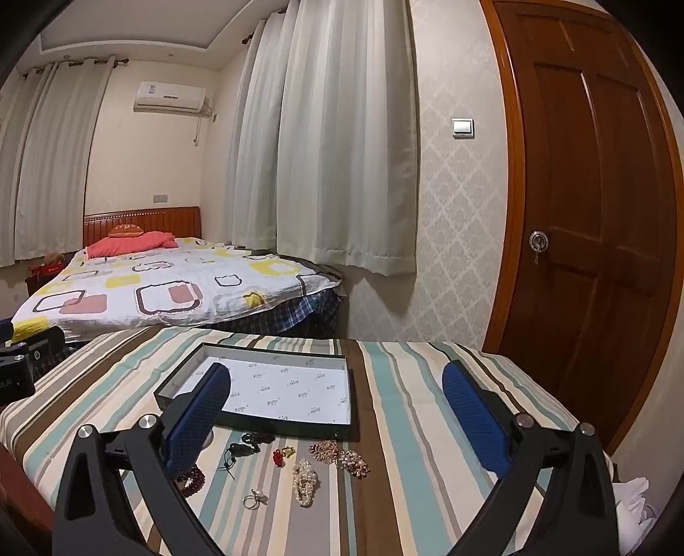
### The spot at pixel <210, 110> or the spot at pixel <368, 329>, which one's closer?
spot at pixel <368, 329>

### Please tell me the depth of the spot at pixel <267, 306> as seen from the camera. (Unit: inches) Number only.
40.5

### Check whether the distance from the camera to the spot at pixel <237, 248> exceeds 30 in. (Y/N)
Y

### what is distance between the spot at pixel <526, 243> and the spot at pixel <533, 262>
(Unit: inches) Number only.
2.8

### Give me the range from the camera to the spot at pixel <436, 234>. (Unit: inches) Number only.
37.0

